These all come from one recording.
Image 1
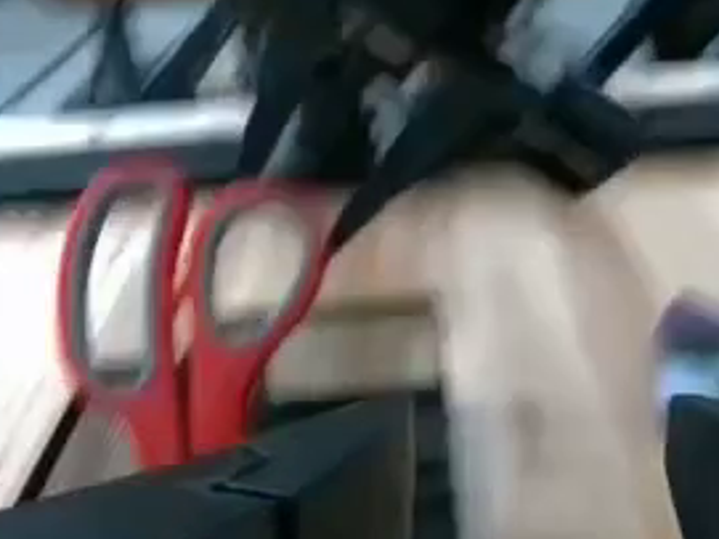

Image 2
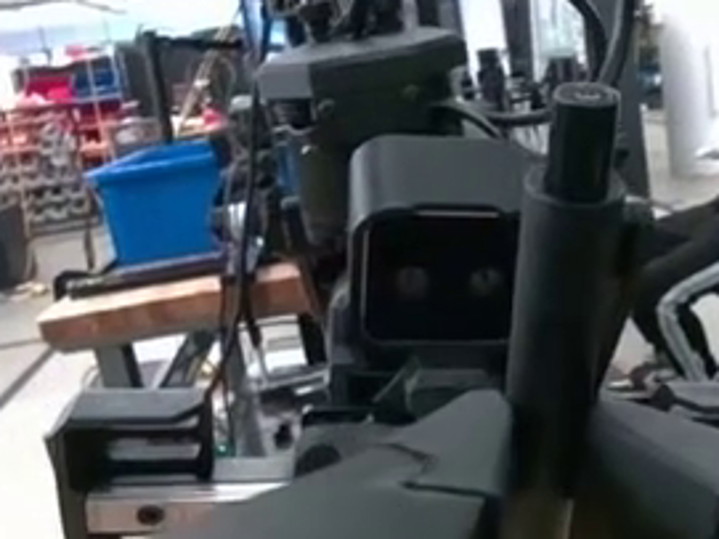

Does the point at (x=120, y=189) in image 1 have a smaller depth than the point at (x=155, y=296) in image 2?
Yes.

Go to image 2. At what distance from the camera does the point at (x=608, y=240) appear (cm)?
~8.8 cm.

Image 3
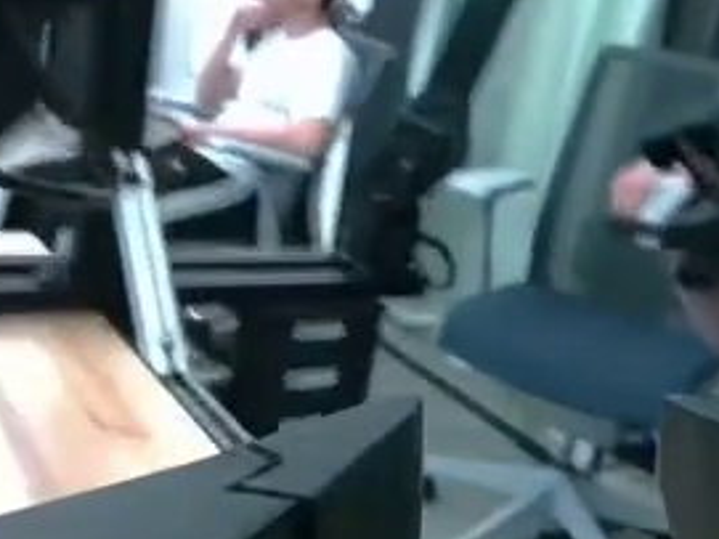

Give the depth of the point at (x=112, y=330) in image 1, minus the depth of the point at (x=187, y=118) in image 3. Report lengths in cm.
-199.3 cm.

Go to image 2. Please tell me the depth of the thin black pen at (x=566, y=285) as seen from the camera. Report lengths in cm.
~8.9 cm.

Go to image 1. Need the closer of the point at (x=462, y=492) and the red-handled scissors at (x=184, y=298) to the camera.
The red-handled scissors at (x=184, y=298).

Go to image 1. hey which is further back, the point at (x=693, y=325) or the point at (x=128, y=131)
The point at (x=128, y=131).

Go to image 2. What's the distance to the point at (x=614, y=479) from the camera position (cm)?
~8.4 cm.

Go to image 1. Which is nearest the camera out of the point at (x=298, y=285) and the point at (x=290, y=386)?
The point at (x=298, y=285).

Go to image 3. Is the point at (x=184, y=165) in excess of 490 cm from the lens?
No.

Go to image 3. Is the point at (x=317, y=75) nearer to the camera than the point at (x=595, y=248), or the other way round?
The point at (x=595, y=248).

